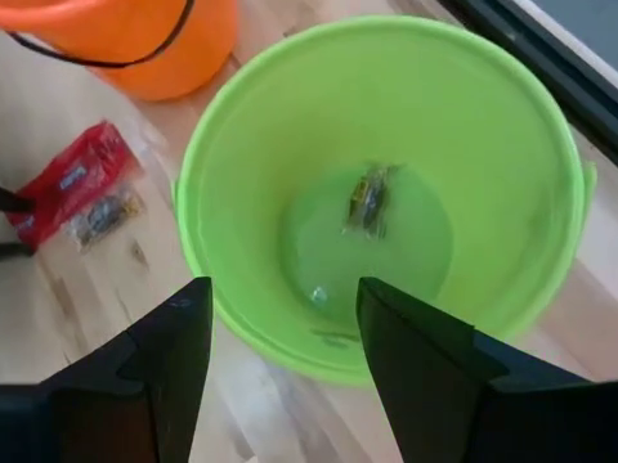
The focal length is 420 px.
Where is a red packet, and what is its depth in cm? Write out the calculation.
Position in the image: (93, 166)
Opposite edges: (13, 226), (124, 141)
Span in pixels = sqrt((124 - 13)^2 + (226 - 141)^2) = 140 px
True span ≈ 11.1 cm
Depth = focal length * true span / span in pixels = 420 * 11.1 / 140 = 33.3 cm
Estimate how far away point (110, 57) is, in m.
0.23
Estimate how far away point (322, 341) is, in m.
0.19
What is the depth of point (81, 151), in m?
0.33
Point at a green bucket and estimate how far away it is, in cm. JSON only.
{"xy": [390, 90], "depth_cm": 20.0}
